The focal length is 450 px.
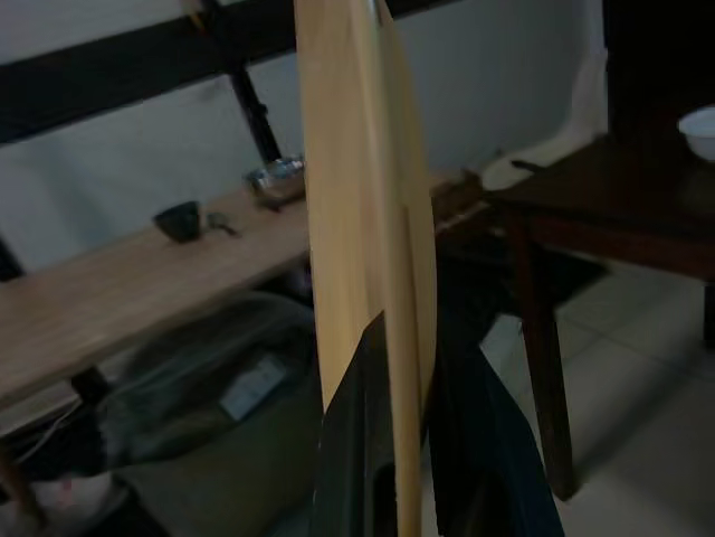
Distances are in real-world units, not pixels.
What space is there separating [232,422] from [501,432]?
83.1 cm

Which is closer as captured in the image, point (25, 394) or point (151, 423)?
point (25, 394)

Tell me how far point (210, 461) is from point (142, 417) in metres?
0.172

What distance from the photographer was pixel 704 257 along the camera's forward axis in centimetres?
44.8

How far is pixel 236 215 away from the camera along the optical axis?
0.962m

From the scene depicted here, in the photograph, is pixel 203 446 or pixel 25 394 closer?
pixel 25 394

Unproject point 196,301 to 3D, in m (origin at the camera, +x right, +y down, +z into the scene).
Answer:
(-0.217, 0.057, 0.607)

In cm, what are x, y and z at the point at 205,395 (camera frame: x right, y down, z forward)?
(-29.0, 26.0, 85.7)

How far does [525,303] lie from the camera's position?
69.4cm

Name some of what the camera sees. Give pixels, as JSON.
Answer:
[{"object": "plate", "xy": [363, 224]}]

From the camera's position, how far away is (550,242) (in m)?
0.625

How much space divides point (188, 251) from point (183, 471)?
1.284 feet

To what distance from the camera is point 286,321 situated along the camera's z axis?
1004mm

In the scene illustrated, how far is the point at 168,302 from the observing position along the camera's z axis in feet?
2.061

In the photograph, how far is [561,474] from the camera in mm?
811

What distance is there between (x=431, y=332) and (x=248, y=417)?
820mm

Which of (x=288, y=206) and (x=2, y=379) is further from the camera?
(x=288, y=206)

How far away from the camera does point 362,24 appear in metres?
0.067
